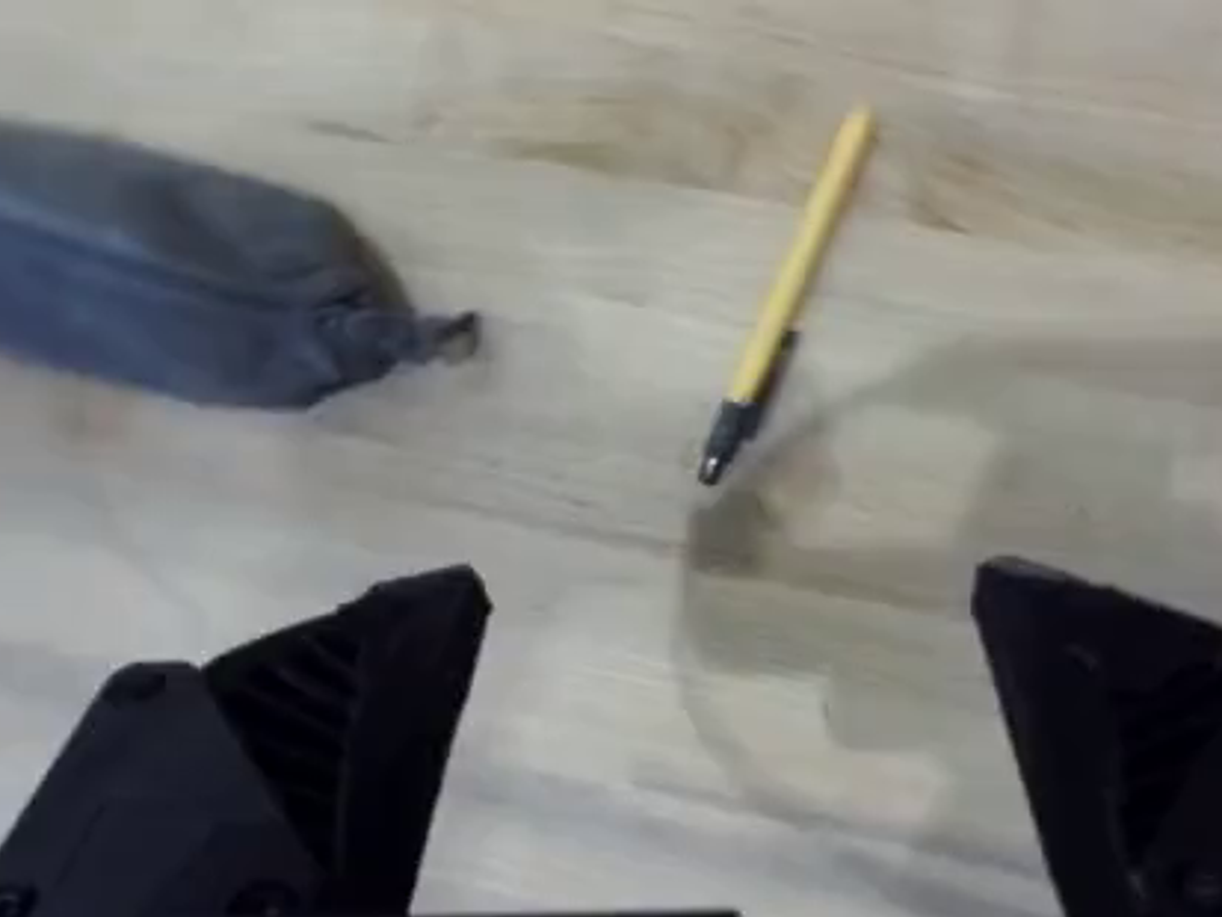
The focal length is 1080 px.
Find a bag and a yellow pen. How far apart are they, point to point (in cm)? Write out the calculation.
Bag: pixel (90, 252), depth ≈ 34.2 cm
Yellow pen: pixel (788, 294), depth ≈ 38.7 cm
Difference in the image plane ≈ 22.4 cm
Depth difference = 38.7 − 34.2 = 4.5 cm
Distance = √(difference in the image plane² + depth difference²) = √(22.4² + 4.5²) = 22.8 cm
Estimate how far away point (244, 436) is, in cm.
42.3
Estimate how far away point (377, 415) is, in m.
0.416
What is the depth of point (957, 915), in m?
0.404
